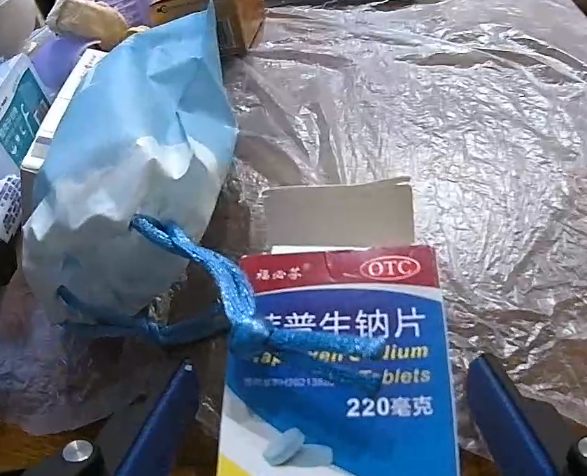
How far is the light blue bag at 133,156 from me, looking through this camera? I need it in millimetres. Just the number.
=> 108
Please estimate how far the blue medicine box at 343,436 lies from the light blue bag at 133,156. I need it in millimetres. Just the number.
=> 85
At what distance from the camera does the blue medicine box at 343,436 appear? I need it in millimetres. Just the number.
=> 72
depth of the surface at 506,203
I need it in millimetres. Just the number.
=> 148
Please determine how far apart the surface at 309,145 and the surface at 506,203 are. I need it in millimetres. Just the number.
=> 86
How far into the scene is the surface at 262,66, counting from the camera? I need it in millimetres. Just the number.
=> 234
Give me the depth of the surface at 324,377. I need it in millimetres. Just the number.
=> 80
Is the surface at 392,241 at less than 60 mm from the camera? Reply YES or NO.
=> NO.
